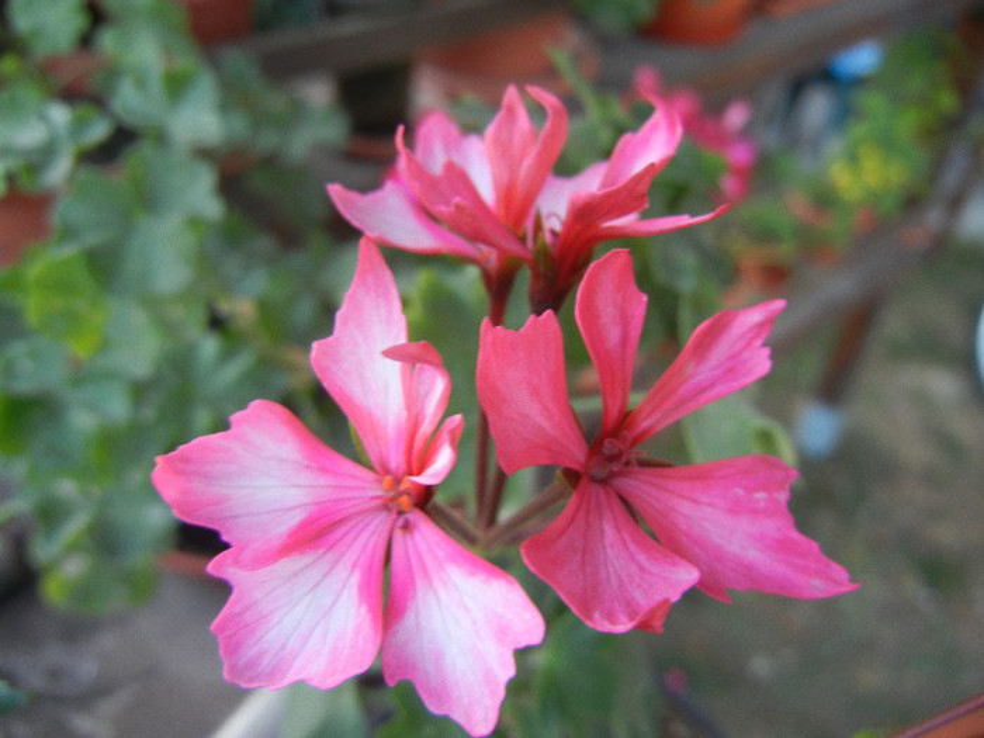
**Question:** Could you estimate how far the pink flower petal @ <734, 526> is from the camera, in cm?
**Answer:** Approx. 10.5 cm.

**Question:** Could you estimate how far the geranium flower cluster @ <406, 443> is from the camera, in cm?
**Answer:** Approx. 10.8 cm.

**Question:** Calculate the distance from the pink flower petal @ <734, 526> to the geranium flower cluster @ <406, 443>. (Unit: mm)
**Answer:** Approx. 33 mm.

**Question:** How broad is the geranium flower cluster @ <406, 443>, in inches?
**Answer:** Approx. 2.4 in.

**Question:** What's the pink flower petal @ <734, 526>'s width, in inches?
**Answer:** Approx. 0.6 in.

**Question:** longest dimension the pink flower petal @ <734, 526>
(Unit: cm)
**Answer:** Approx. 2.4 cm.

